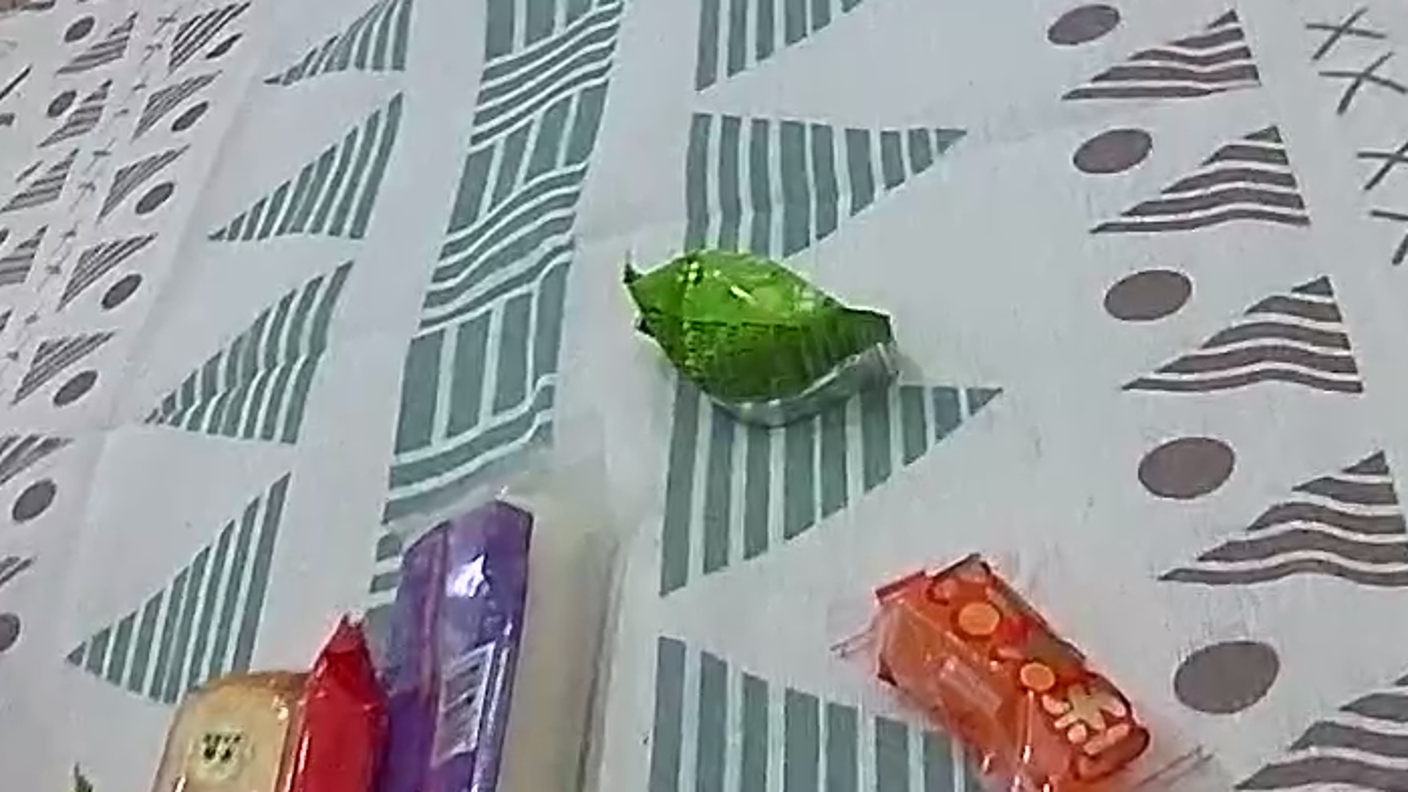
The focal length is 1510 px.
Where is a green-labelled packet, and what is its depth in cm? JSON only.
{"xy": [744, 329], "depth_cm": 30.6}
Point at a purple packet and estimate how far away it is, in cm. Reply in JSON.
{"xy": [464, 573], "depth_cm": 28.8}
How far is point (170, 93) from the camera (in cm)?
54.9
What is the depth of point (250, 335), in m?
0.418
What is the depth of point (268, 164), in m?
0.478
